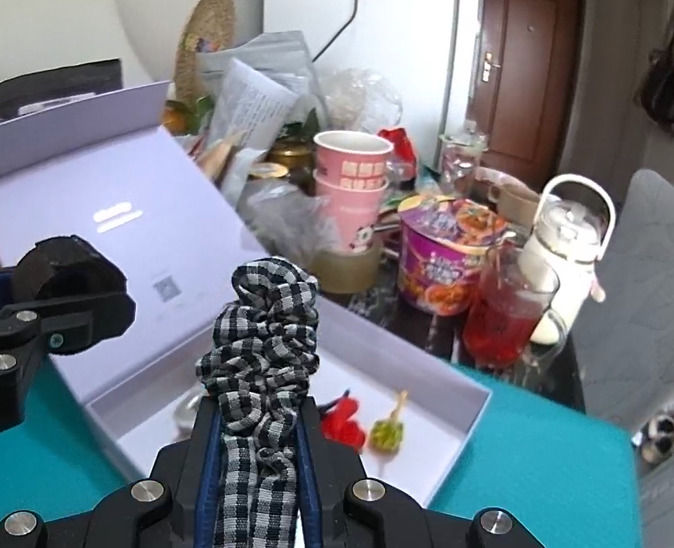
The actual distance between the surface at [206, 294] and the surface at [367, 281] is close to 23 cm.
With the surface at [206, 294] set to zero depth, the surface at [568, 272] sits at 7 cm.
Of the surface at [98, 36] and the surface at [413, 408], the camera is farther from the surface at [98, 36].
The surface at [367, 281] is at a depth of 52 cm.
From the lens, the surface at [219, 42] is about 67 cm away.
The photo places the surface at [181, 87] at a depth of 58 cm.
Between the surface at [219, 42] and the surface at [413, 408], the distance is 68 cm.
